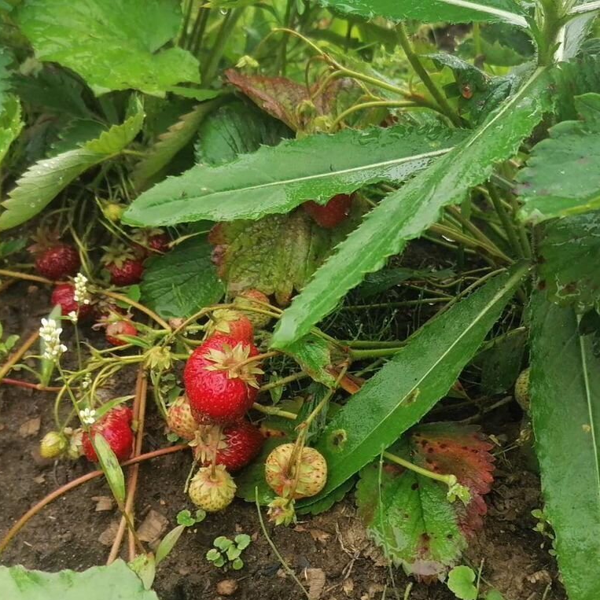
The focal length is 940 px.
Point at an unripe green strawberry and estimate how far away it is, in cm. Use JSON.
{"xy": [296, 471], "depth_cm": 34.8}
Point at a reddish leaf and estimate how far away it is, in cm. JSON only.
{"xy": [285, 97], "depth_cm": 41.1}
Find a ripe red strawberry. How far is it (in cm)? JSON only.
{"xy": [221, 380], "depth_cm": 34.8}
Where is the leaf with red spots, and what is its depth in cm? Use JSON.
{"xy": [425, 499], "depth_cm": 35.5}
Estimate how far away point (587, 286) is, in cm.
31.0
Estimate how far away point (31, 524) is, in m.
0.378
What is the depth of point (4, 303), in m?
0.455
